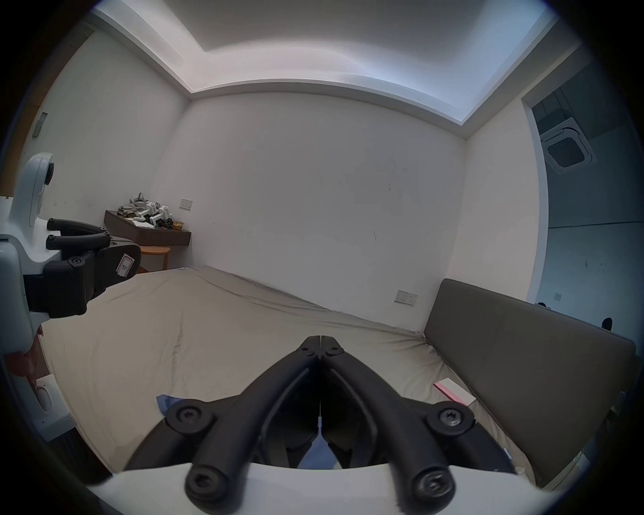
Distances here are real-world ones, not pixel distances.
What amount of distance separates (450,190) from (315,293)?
4.714 ft

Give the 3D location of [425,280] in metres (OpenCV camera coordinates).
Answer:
(0.829, 0.180, 1.378)

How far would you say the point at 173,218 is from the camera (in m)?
1.58

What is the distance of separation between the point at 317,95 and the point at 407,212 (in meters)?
1.40

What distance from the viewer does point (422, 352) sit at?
1.03 meters

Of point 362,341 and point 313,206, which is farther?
point 313,206

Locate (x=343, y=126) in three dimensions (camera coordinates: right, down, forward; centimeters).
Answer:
(18.9, -113.6, 138.6)

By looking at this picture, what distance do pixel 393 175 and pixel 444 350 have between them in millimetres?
1342

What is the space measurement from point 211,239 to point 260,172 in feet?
2.44

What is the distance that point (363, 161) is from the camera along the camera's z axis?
4.554ft

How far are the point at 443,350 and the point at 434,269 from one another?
0.65 m

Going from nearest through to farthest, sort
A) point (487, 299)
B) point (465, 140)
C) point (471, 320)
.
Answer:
point (487, 299), point (471, 320), point (465, 140)

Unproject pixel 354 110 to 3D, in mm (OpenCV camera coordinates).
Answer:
(291, -1334, 1369)

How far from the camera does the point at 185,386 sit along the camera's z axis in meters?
0.36

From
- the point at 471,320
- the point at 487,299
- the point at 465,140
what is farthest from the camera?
the point at 465,140

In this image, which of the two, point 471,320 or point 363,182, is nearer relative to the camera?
point 471,320

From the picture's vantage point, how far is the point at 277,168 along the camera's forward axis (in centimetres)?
145.5

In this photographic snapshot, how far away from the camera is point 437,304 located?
4.172 ft

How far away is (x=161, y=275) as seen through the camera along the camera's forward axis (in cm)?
96.4

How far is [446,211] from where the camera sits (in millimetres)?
1336

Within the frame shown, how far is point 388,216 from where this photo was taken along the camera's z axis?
1390 mm

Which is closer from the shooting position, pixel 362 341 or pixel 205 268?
pixel 362 341

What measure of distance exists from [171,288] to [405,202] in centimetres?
173.3
